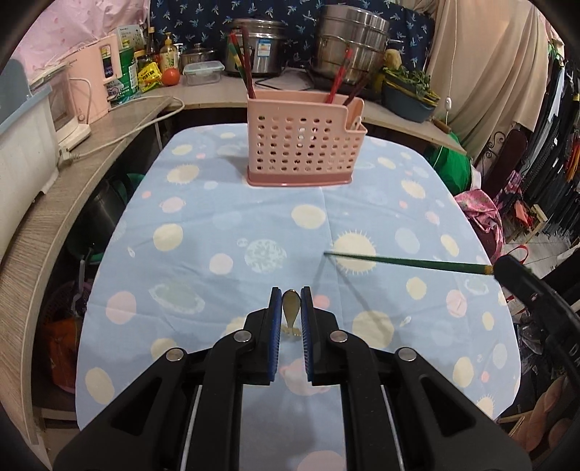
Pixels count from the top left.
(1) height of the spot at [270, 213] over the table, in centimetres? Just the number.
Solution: 0.0
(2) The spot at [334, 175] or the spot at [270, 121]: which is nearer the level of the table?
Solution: spot at [334, 175]
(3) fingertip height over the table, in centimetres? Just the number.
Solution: 11.1
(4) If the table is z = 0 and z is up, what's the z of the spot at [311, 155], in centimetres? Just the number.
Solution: 5.7
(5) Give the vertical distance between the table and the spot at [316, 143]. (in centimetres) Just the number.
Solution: 8.0
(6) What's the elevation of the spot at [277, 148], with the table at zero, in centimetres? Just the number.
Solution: 6.9
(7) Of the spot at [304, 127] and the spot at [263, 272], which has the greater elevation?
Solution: spot at [304, 127]
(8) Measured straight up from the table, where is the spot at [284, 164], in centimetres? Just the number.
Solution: 4.1
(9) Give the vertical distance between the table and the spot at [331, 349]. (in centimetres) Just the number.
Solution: 15.4
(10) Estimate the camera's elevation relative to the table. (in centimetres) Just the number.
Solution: 23.5
